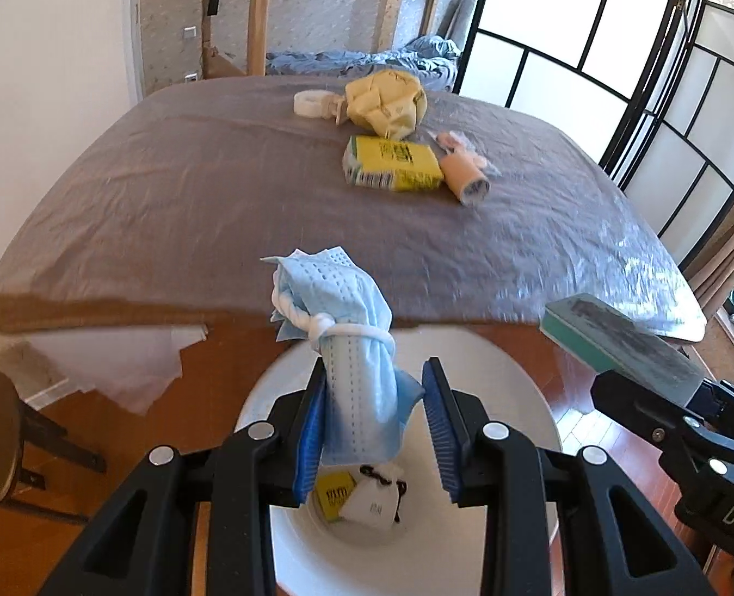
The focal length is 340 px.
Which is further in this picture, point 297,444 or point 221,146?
point 221,146

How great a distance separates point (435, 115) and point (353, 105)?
168mm

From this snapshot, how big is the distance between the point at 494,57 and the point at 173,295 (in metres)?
1.385

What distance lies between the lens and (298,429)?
0.261 ft

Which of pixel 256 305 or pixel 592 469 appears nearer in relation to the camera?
pixel 592 469

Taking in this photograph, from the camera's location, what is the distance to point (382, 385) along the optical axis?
10.0cm

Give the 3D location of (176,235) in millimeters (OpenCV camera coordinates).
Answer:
(-125, -40, 190)

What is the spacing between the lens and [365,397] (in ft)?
0.317

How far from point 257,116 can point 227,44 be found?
2388mm

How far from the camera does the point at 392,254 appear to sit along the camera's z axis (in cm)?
20.5

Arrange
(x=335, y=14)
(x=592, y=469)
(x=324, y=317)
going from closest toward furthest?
1. (x=592, y=469)
2. (x=324, y=317)
3. (x=335, y=14)

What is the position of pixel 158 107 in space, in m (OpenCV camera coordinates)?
(-0.278, -0.249, 0.324)

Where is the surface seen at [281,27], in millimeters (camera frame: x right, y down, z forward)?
(-692, -2109, 1918)

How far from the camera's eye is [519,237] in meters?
0.237

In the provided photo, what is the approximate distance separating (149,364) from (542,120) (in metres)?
0.682

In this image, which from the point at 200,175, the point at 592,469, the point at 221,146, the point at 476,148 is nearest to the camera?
the point at 592,469

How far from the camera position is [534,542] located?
44 mm

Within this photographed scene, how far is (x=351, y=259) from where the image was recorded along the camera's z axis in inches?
7.80

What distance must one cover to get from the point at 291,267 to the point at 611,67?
52.40 inches

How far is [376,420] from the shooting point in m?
0.095

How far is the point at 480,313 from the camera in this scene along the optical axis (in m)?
0.186

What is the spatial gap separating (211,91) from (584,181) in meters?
0.512
